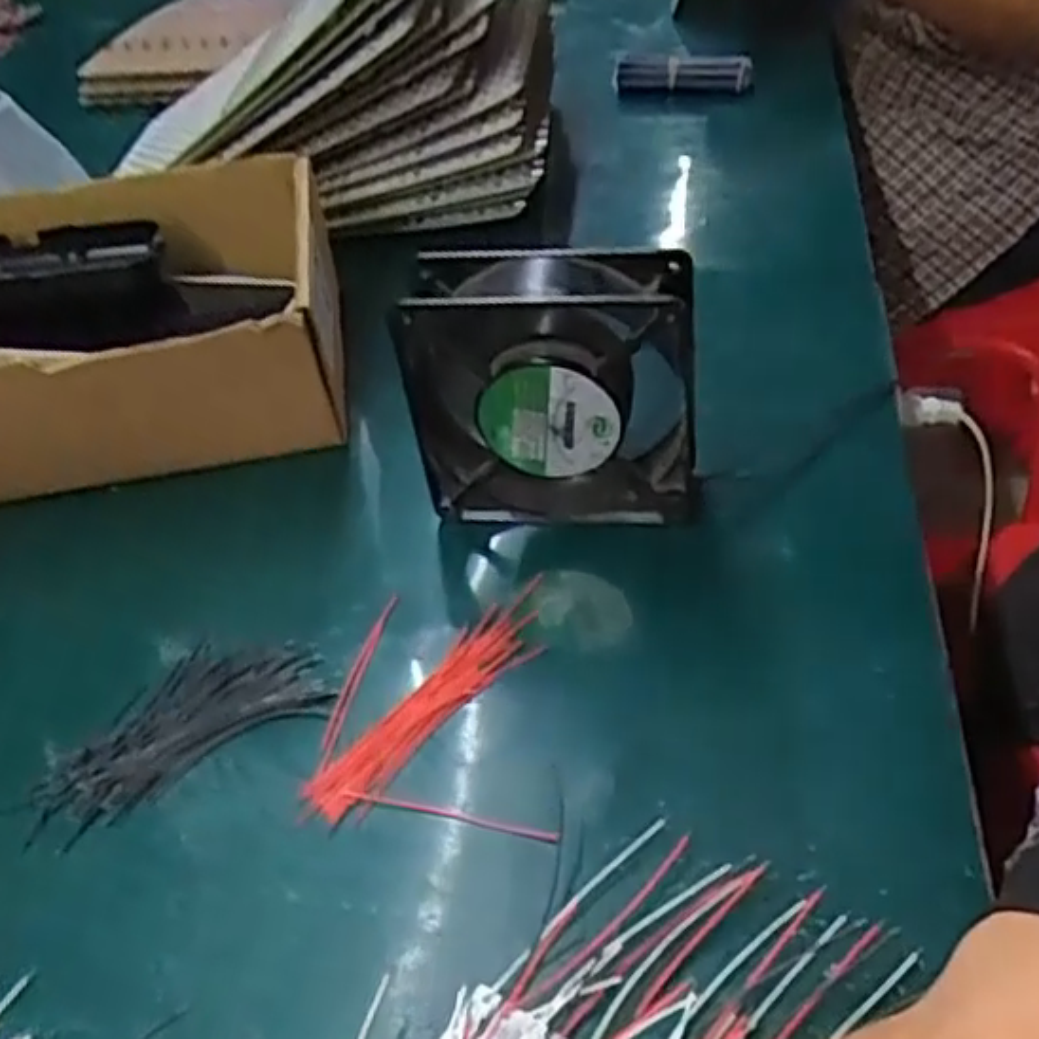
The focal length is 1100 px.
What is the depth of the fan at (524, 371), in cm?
48.4
